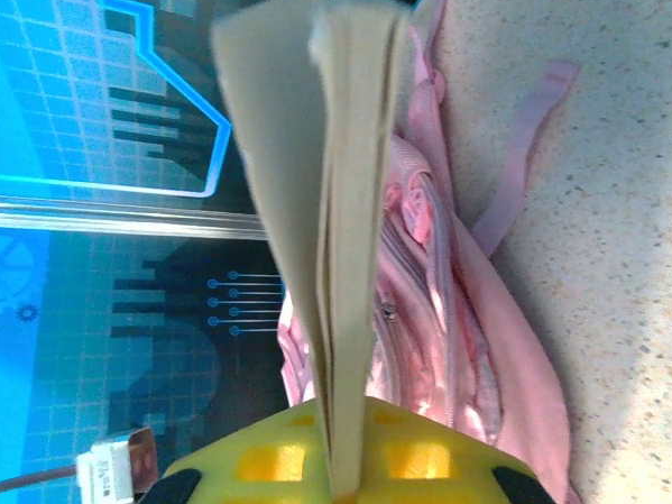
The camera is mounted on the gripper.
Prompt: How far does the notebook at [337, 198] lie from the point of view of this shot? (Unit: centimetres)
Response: 5.6 cm

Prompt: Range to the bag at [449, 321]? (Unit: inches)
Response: 10.2 in

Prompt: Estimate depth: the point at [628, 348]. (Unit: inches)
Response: 8.9 in

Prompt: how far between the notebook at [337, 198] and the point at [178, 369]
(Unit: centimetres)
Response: 79.1 cm

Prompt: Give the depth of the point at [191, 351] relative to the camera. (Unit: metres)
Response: 0.784 m

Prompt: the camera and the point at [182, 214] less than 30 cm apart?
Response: No

